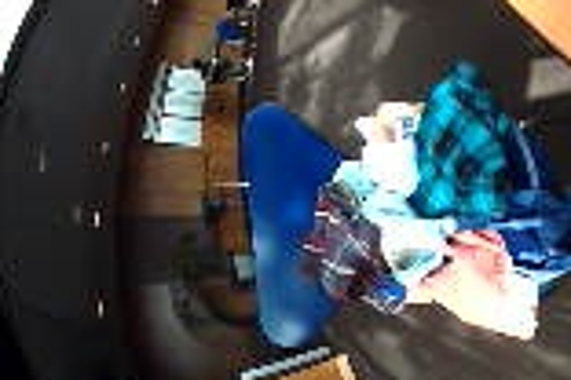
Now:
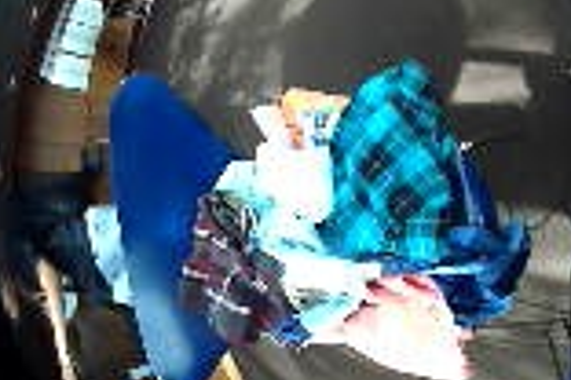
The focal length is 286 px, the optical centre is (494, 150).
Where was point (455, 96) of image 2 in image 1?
[530, 93]
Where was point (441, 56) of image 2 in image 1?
[512, 62]
